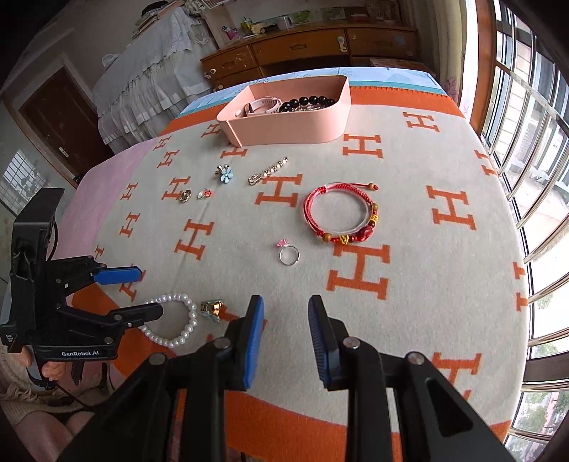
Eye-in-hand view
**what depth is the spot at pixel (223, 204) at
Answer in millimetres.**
237 mm

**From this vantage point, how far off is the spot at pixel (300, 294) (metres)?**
0.164 m

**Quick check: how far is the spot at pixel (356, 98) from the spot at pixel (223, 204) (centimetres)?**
26.5 cm

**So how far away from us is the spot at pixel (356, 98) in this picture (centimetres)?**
27.7 cm

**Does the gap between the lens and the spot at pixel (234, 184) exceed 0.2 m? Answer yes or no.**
yes

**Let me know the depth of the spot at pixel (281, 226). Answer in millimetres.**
199 mm

